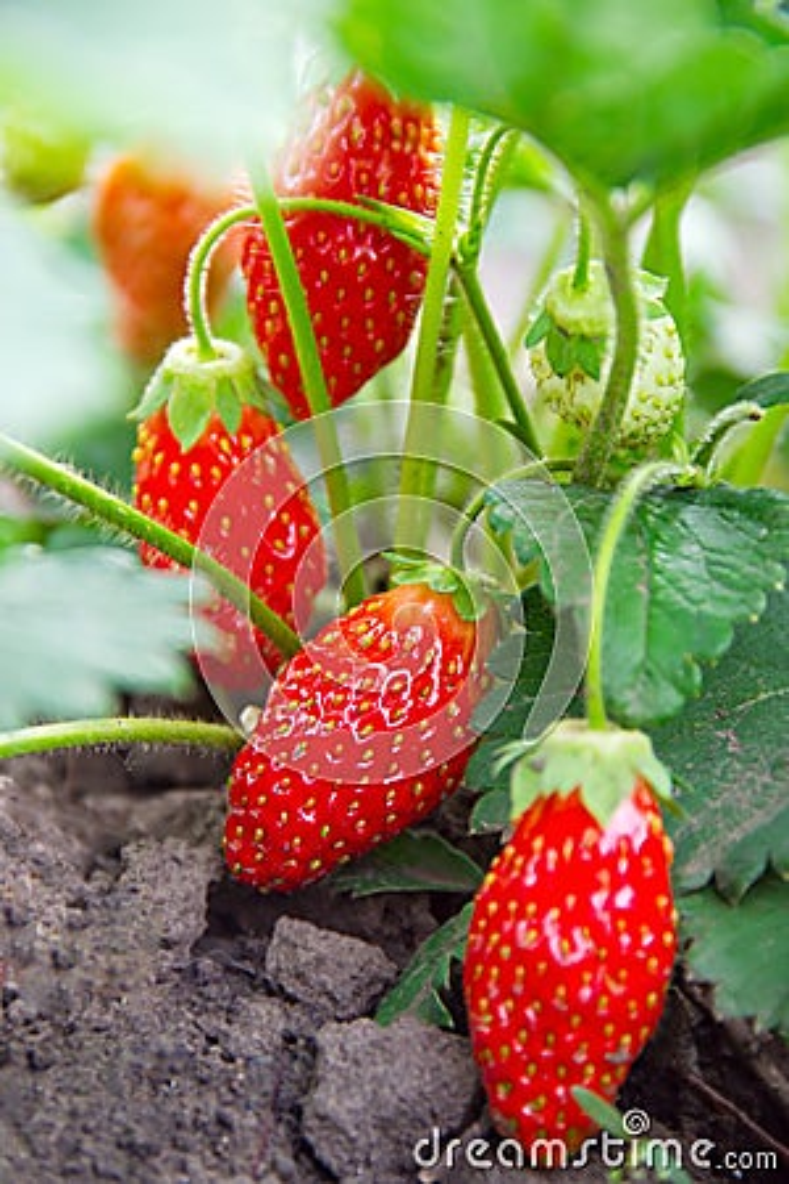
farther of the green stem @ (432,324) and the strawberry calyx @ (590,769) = green stem
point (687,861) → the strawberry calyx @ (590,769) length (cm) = 3
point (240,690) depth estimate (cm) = 39
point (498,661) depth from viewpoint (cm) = 35
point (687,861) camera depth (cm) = 33
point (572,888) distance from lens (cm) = 31
